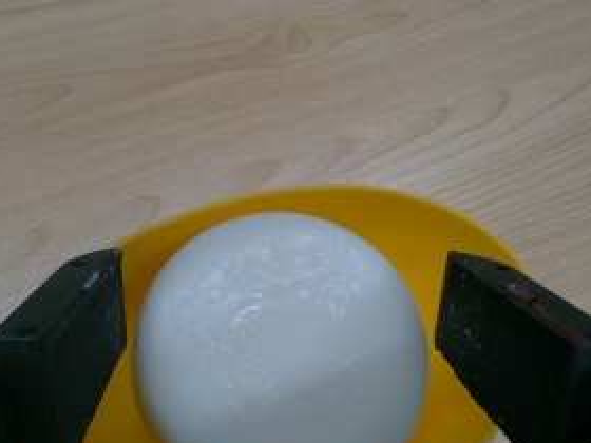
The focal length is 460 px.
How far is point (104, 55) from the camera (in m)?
0.197
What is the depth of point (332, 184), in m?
0.183
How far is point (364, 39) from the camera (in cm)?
21.4
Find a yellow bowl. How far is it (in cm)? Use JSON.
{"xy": [395, 228], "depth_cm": 10.9}
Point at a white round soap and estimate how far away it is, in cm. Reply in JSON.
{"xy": [237, 420], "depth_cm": 7.4}
